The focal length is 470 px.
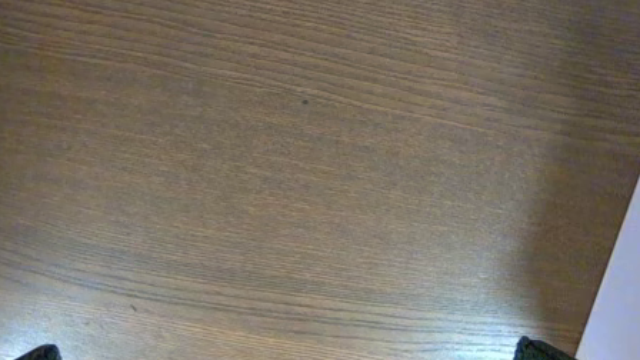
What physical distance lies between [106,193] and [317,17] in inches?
7.52

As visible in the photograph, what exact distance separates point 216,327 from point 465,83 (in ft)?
0.815

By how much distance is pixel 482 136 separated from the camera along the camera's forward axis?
1.070 feet

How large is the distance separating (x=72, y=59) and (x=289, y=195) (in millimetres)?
175

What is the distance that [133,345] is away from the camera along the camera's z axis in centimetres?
33.9

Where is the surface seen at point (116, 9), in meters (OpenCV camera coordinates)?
(-0.136, -0.114, 0.308)

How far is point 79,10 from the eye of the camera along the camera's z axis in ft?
1.008

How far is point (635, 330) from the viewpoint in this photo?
29.8 cm

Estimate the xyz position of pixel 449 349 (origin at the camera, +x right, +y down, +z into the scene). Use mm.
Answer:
(97, 127, 346)

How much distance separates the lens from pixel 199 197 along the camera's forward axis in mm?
326

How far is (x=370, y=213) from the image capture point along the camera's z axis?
0.331 metres

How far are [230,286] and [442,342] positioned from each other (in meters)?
0.163

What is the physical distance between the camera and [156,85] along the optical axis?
315 millimetres

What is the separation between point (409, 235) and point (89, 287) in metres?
0.238

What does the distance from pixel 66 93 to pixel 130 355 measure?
197mm

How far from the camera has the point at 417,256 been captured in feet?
1.102

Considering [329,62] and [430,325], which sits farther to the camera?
[430,325]

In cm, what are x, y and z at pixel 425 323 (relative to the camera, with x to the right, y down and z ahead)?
(7.7, 10.7, 34.3)

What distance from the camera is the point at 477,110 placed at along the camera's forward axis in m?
0.324

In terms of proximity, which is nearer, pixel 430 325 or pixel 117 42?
pixel 117 42

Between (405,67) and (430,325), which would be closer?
(405,67)
